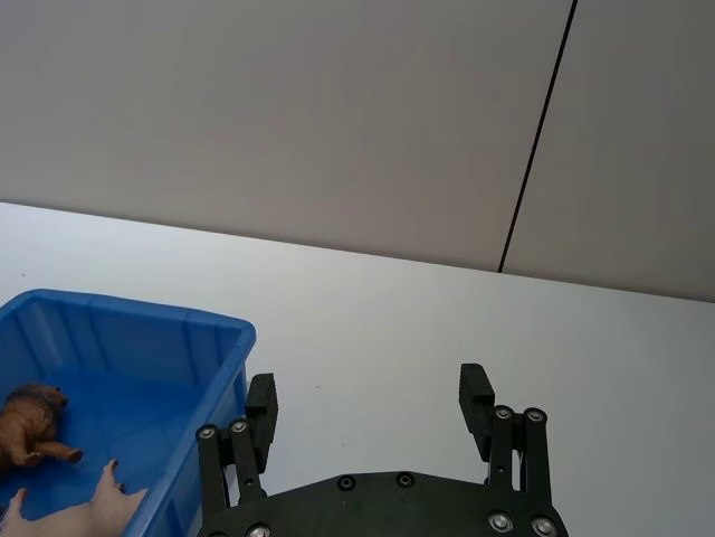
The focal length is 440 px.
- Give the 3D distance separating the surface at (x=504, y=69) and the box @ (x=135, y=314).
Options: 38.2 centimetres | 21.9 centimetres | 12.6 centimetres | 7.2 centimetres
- 38.2 centimetres
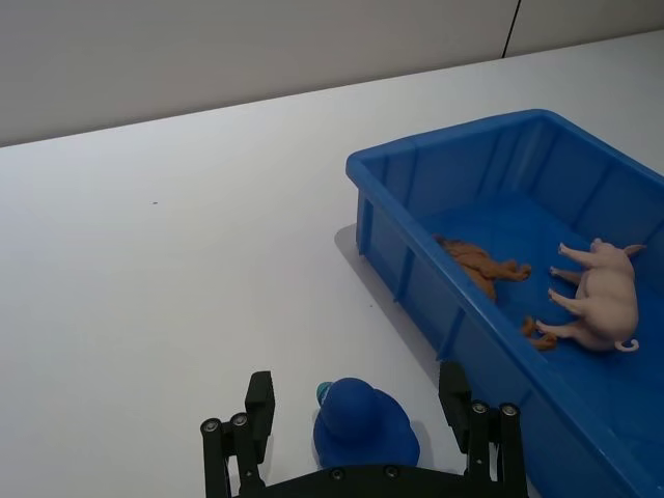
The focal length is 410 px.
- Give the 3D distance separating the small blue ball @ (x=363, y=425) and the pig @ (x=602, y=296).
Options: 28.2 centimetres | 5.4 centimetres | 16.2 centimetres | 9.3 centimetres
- 16.2 centimetres
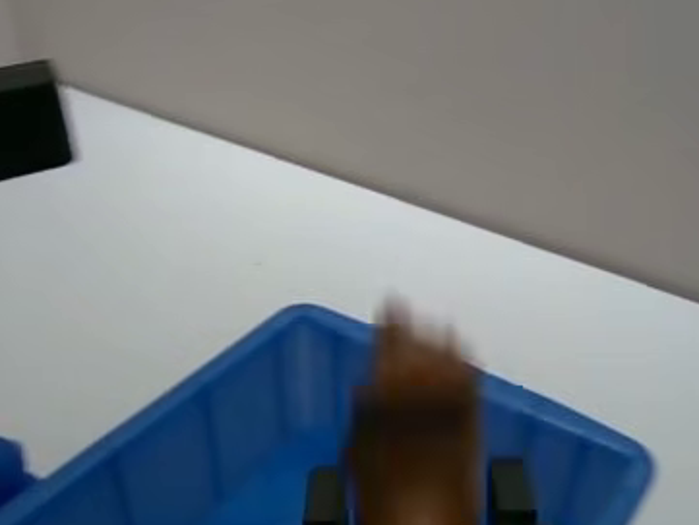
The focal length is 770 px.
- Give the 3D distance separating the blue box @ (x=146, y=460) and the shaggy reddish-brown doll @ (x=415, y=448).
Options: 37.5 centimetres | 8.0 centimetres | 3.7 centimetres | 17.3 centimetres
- 17.3 centimetres
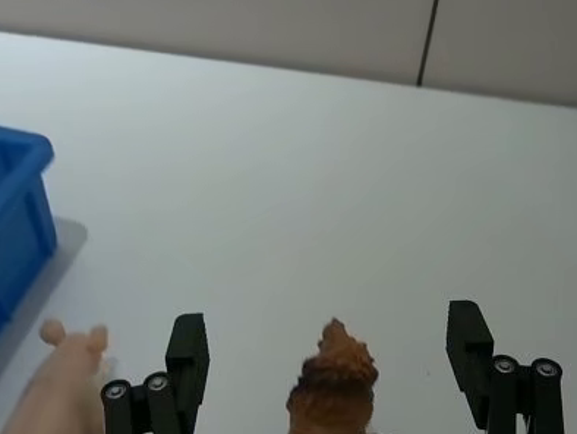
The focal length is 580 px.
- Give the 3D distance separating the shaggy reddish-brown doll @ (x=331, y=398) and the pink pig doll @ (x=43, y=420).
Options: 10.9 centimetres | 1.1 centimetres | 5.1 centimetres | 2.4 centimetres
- 10.9 centimetres
